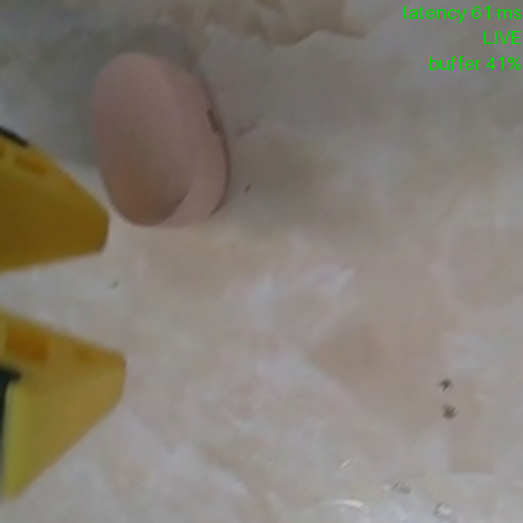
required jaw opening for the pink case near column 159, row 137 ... 1.8 inches.
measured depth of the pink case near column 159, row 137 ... 10.5 inches.
